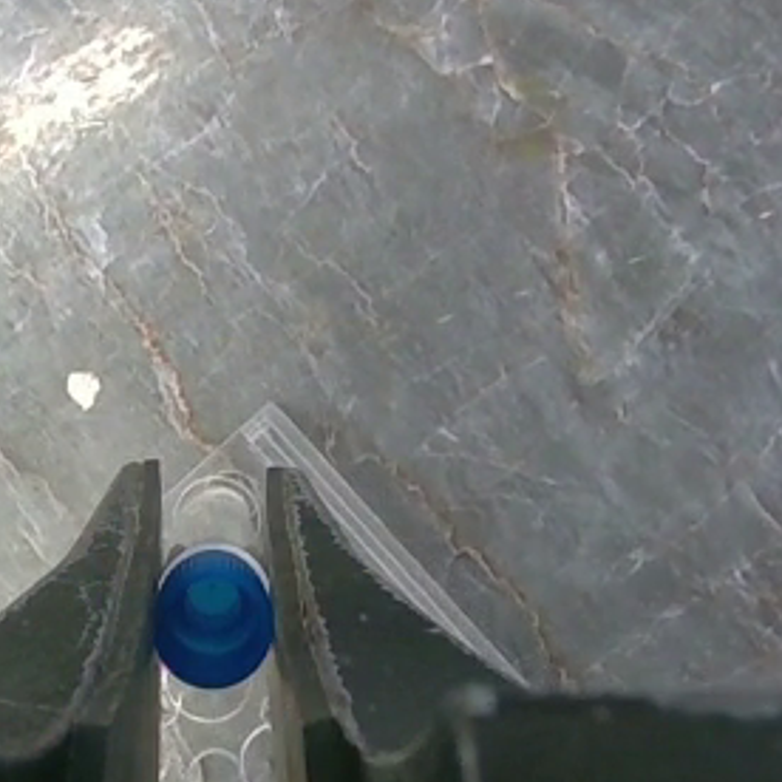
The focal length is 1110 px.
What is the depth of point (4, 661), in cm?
8.4
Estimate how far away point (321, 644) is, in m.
0.088
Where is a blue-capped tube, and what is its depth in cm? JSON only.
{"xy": [213, 619], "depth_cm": 11.8}
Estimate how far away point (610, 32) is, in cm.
21.2
